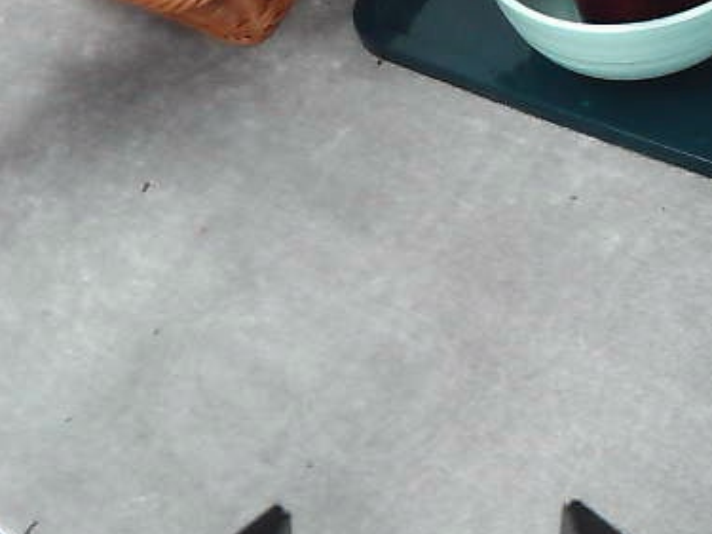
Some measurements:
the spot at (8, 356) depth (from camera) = 15.3 in.
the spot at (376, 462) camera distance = 12.1 in.
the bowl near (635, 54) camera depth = 11.8 in.
